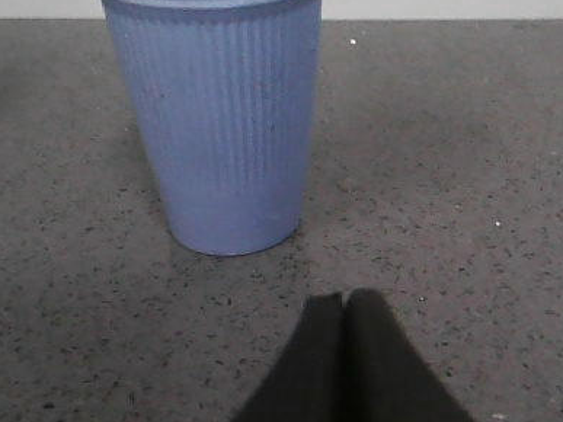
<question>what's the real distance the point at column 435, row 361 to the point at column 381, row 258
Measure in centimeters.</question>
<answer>5.8 centimeters</answer>
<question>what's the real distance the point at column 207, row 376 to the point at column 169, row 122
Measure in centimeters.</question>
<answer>8.7 centimeters</answer>
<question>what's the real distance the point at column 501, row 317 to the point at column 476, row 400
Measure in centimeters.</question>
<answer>4.0 centimeters</answer>
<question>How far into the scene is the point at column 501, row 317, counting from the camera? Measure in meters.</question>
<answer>0.252 meters</answer>
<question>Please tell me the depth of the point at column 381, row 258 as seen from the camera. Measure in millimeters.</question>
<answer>285 millimeters</answer>
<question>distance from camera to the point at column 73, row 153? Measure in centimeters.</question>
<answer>37.5 centimeters</answer>
